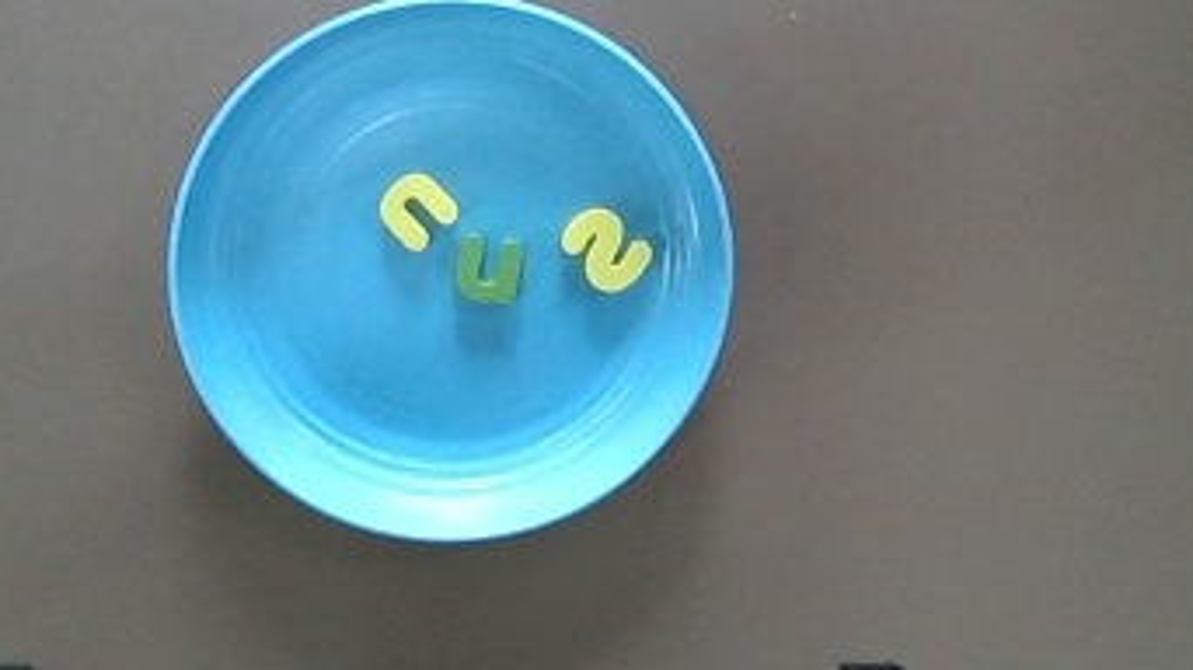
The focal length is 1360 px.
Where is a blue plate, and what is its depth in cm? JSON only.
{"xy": [427, 385], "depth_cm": 49.9}
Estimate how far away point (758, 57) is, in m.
0.50
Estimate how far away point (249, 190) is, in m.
0.47
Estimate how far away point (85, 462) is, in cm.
49.7
